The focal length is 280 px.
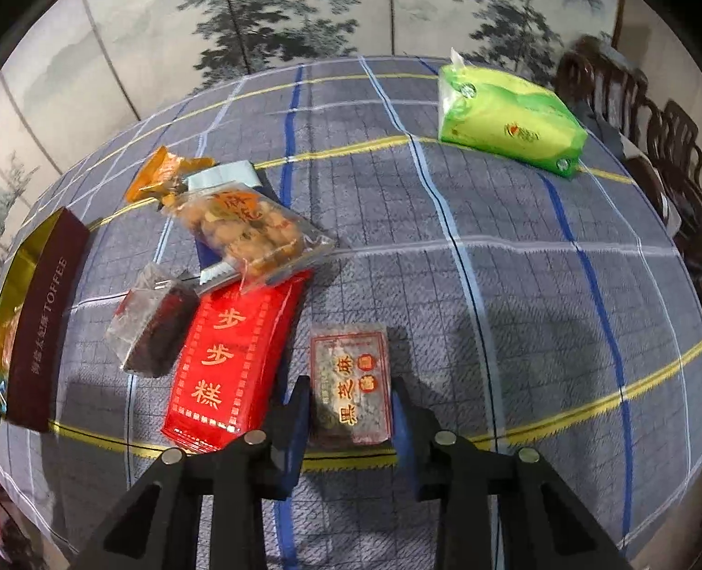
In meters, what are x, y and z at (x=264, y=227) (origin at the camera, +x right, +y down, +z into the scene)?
(-0.042, -0.029, 0.131)

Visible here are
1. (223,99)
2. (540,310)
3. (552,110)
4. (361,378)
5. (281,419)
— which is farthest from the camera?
(223,99)

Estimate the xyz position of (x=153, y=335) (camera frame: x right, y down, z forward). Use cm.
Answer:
(-11.0, 2.6, 12.8)

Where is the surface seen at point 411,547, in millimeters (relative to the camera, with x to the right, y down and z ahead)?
(28, 117, 83)

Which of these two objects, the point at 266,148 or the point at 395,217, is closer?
the point at 395,217

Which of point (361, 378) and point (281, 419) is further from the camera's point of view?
point (361, 378)

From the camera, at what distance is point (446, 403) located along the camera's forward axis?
11.7cm

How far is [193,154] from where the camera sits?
25.0 cm

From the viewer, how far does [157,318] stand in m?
0.13

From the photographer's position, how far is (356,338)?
116 mm

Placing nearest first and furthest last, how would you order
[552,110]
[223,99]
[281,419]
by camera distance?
1. [281,419]
2. [552,110]
3. [223,99]

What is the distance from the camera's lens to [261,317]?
132 millimetres

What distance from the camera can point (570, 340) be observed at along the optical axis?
12.5cm

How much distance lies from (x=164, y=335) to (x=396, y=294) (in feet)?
0.44

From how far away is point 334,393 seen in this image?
0.10 meters

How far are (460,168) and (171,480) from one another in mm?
241

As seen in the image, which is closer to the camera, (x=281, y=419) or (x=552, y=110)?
(x=281, y=419)

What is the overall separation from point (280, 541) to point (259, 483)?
0.235ft

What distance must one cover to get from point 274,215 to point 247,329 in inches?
2.29

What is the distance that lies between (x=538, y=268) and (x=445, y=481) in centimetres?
14.5

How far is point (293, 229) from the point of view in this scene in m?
0.13

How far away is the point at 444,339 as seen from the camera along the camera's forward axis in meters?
0.13

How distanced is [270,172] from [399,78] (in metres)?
0.26
